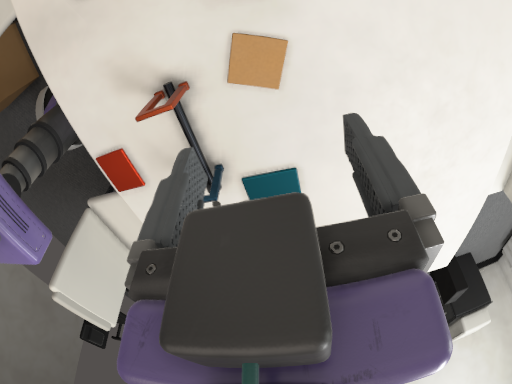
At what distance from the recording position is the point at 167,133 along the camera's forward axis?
16.51 inches

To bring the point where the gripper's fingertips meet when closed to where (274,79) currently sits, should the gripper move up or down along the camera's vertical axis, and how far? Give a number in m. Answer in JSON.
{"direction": "up", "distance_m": 0.141}

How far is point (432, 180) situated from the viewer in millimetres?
485

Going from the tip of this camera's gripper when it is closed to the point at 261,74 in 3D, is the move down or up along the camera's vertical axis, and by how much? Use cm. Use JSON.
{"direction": "up", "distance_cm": 14.7}

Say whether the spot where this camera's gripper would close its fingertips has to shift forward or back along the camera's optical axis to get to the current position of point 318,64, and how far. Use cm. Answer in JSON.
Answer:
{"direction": "forward", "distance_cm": 17.8}

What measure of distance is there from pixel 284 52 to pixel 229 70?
85 millimetres

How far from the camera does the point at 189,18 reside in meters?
0.28

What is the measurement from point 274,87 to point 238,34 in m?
0.10

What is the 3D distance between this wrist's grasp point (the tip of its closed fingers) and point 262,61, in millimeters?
238

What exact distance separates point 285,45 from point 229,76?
3.76 inches

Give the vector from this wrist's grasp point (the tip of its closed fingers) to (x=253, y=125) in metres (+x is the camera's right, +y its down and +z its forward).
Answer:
(-0.013, -0.084, 0.255)

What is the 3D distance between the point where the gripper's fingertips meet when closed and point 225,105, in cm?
26.2

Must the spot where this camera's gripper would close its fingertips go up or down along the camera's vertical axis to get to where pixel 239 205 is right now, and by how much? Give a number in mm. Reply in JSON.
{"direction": "down", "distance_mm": 31}

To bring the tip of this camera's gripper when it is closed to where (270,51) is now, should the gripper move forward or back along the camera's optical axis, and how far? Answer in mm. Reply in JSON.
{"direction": "forward", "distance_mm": 163}

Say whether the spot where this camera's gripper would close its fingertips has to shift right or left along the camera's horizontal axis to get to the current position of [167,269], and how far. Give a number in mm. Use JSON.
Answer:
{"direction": "left", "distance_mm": 38}

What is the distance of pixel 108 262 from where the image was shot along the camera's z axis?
102.7 cm

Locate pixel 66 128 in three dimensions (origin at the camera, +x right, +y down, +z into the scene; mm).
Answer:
(-629, -211, 641)

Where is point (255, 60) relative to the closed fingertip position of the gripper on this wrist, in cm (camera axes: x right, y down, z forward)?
(-1.0, -16.3, 17.3)

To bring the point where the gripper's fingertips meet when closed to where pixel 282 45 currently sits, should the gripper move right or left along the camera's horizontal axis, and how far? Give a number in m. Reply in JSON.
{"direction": "right", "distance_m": 0.029}

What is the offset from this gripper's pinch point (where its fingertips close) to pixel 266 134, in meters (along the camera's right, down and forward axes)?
(0.009, -0.071, 0.267)
